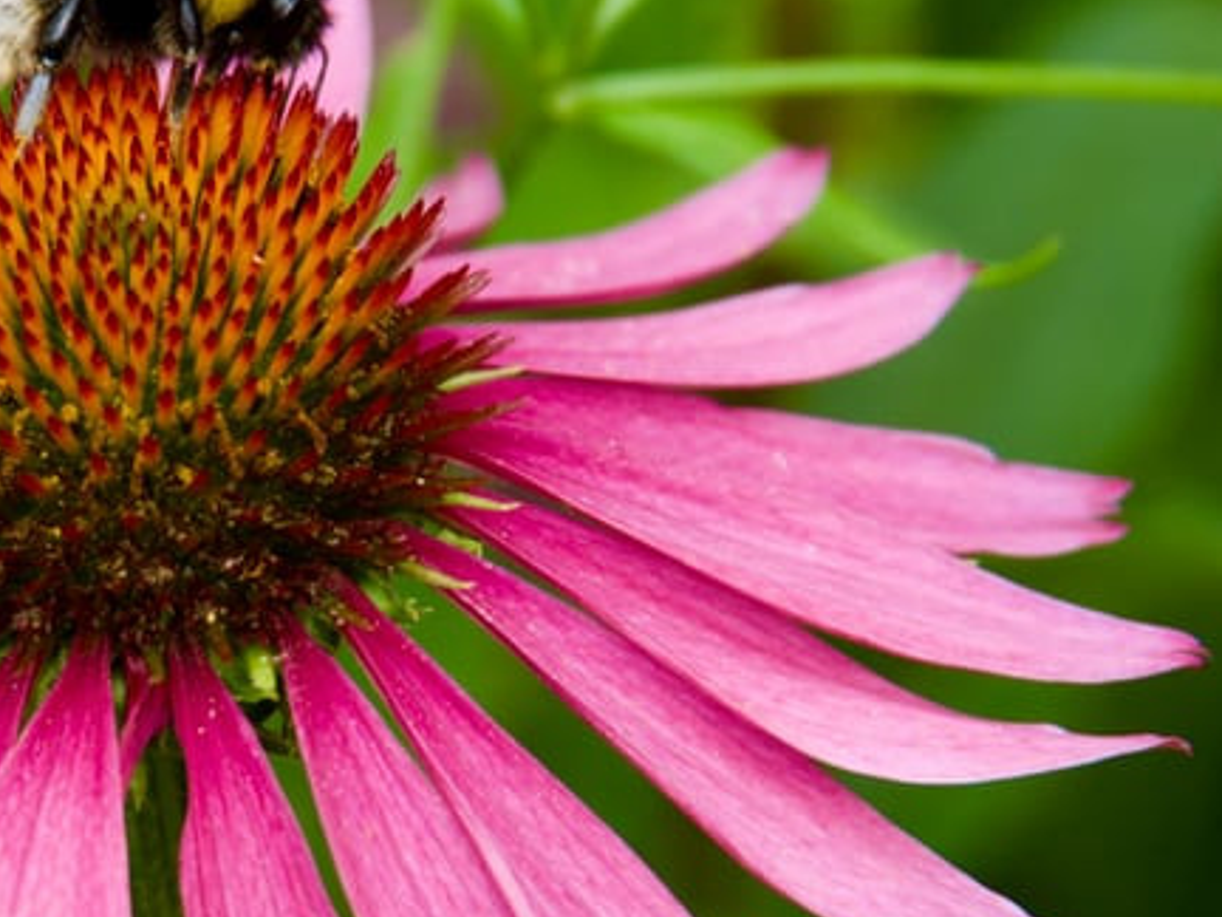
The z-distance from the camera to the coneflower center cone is 0.203 metres.
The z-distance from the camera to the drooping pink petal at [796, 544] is 0.199 metres.
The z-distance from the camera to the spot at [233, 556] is 0.198 metres.
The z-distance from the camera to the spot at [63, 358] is 0.203 metres.
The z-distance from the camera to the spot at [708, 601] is 0.199 metres.
